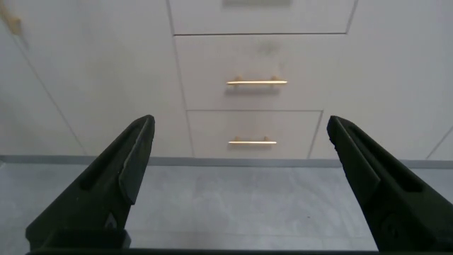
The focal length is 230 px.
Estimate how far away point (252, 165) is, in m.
0.939
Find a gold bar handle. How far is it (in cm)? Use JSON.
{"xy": [274, 81], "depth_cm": 64.0}
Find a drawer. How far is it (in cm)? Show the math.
Position in the image: (287, 127)
Edge pixels: (191, 134), (313, 134)
Size in pixels = 313 − 191 = 122 px
Actual size ≈ 42.3 cm
Distance from the camera = focal length × actual size ÷ size in pixels = 230 × 42.3 ÷ 122 = 79.7 cm
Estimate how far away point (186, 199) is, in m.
0.867
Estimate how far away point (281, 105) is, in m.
0.711
